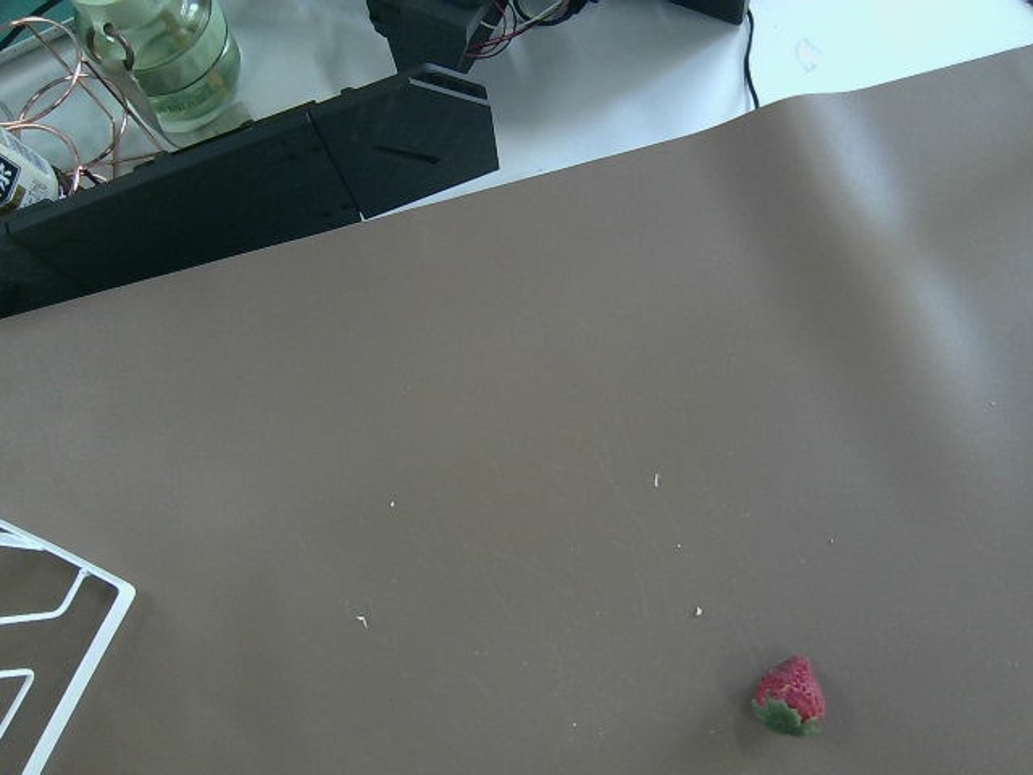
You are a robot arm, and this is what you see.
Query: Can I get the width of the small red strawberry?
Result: 34 millimetres, roughly.
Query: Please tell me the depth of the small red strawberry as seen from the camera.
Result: 351 millimetres.
